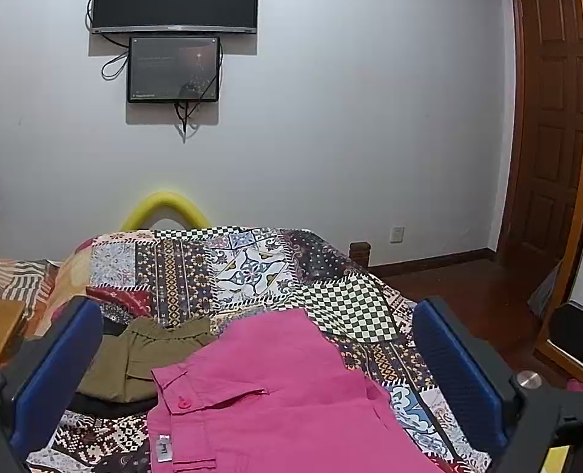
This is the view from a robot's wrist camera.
Give me the range from the camera to pixel (459, 110). Tell me briefly.

The depth is 2.02 m.

Compute the depth difference, pixel (498, 204) minus pixel (545, 355). Tell me briefly.

Depth difference is 1.01 m.

Is distance camera to pixel (537, 78) smaller than 4 m? True or false?

True

Give me the depth of pixel (458, 170). Tell me briefly.

Estimated at 2.16 m.

Is pixel (309, 91) less than 0.8 m from the camera? True or false?

False

